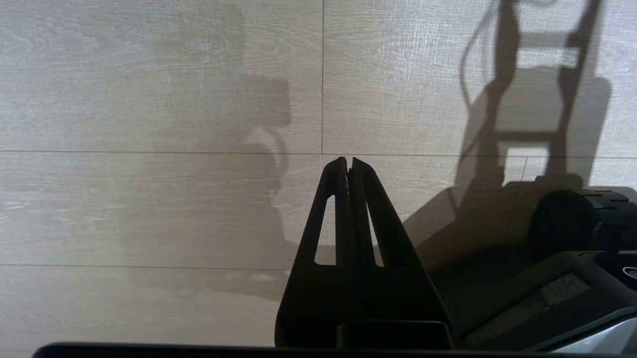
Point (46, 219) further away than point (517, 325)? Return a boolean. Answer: True
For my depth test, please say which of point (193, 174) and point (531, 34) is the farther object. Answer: Point (193, 174)
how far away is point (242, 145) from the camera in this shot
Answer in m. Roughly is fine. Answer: 0.44 meters
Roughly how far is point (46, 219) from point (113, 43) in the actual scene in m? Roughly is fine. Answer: 0.30 meters
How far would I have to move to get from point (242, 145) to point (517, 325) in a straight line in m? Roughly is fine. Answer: 0.37 meters
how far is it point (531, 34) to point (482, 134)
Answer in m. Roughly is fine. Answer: 0.13 meters
